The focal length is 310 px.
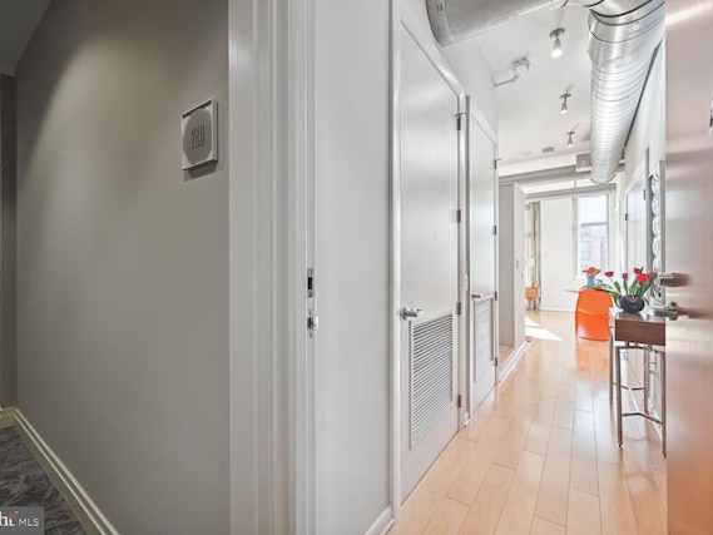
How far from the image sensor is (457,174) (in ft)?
7.36

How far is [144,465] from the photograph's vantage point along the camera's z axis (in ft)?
3.85

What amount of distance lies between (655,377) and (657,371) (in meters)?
0.23

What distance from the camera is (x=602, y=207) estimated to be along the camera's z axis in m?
7.25

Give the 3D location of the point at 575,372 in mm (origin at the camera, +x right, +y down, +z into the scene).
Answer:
(2379, 1144, 3402)

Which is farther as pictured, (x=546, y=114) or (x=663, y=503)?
(x=546, y=114)

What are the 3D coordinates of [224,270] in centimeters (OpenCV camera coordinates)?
(-37, 1, 88)

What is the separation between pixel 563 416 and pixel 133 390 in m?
2.85

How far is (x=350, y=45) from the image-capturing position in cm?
119

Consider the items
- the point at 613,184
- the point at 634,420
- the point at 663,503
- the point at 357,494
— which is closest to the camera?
the point at 357,494

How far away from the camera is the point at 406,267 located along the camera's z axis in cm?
159

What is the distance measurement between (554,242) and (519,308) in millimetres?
4754

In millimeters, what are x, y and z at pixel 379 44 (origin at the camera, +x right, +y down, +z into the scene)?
(97, -963, 1358)

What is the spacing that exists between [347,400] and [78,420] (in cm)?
146

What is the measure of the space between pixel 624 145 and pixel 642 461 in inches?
156

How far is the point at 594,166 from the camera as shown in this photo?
178 inches

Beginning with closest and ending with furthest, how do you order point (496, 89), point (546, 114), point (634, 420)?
point (634, 420), point (496, 89), point (546, 114)

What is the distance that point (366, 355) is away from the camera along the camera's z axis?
1.27 metres

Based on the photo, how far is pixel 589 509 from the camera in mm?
1505

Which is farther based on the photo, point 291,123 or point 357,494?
point 357,494

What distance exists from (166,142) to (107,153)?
21.8 inches

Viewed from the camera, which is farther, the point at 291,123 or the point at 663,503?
the point at 663,503

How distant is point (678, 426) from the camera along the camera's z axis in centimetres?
115
